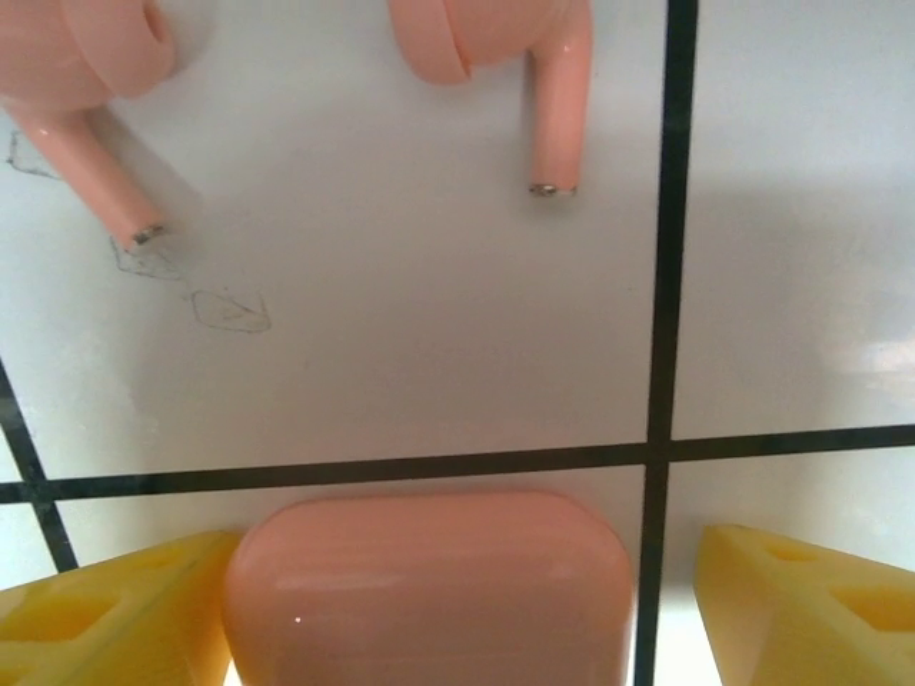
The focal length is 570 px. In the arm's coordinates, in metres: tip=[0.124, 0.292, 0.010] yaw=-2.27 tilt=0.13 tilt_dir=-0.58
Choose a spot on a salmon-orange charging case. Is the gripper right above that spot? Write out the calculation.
Salmon-orange charging case: at (429, 593)
Spot straight below the gripper: (469, 557)
Offset right in the picture ≈ -0.004 m
Offset up in the picture ≈ 0.007 m (measured in the arm's xy plane; from this camera angle, the point appears below the landing spot)
Picture right, in the arm's axes = (cos(yaw), sin(yaw)) = (cos(-2.27), sin(-2.27)) = (-0.644, -0.765)
Picture up, in the arm's axes = (-sin(yaw), cos(yaw)) = (0.765, -0.644)
Move = offset right × picture right + offset up × picture up = -0.004 × (-0.644, -0.765) + 0.007 × (0.765, -0.644) = (0.008, -0.001) m
New position = tip + move = (0.124, 0.292) + (0.008, -0.001) = (0.132, 0.291) m
Distance to move = √(0.008² + (-0.001)²) = 0.008 m
Lined up (within 0.02 m)? 0.008 < 0.02, so yes
